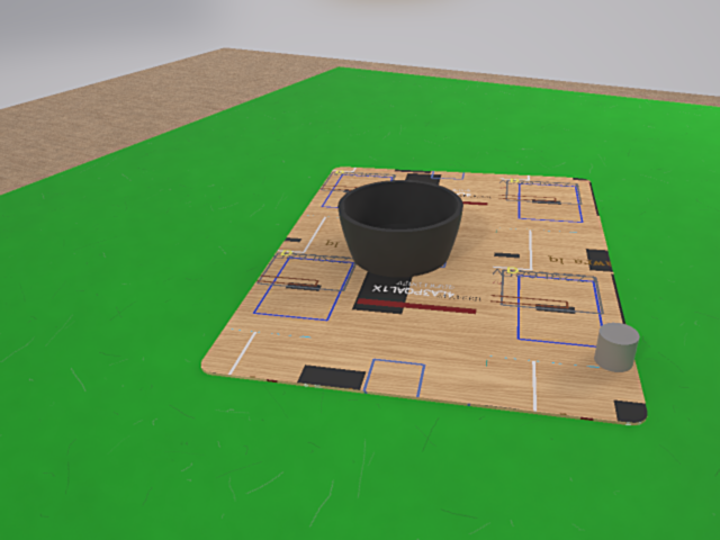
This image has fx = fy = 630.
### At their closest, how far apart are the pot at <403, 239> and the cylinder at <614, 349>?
15.0 centimetres.

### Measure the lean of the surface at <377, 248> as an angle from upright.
11°.

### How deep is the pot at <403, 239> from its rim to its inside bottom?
4.0 centimetres.

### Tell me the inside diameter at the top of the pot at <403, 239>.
10.2 centimetres.

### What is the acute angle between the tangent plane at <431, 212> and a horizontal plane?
77°.

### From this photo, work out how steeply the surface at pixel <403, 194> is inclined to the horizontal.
81°.

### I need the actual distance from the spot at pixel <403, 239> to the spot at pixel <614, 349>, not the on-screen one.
18.2 centimetres.

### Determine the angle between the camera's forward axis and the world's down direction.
60°.

